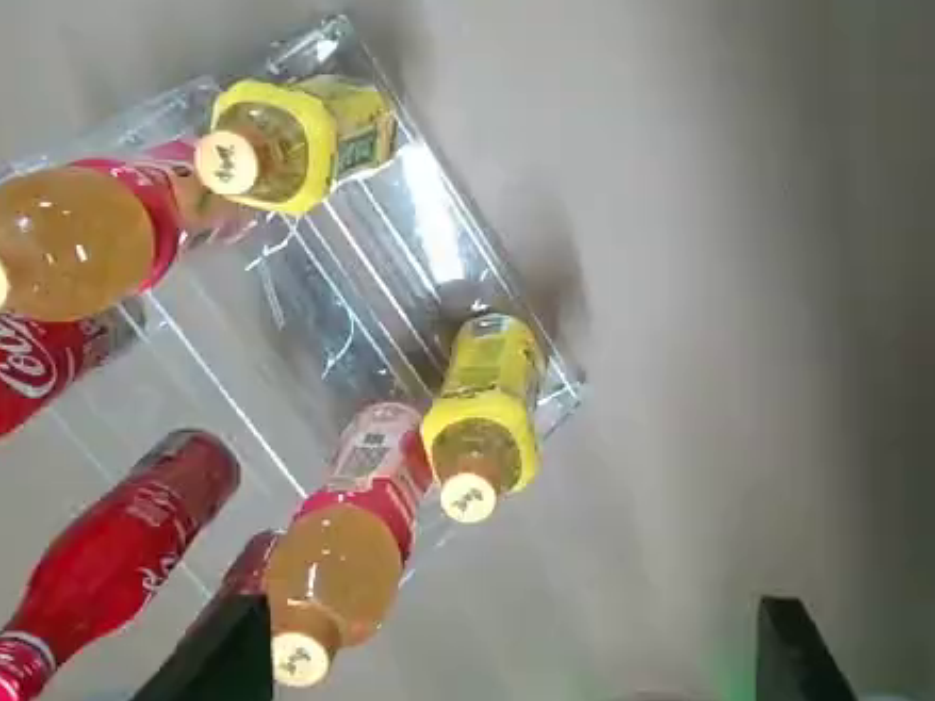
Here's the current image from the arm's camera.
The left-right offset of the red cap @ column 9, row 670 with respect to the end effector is 209 mm to the left.
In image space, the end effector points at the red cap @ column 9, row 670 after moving down.
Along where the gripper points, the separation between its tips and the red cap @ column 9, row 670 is 147 mm.
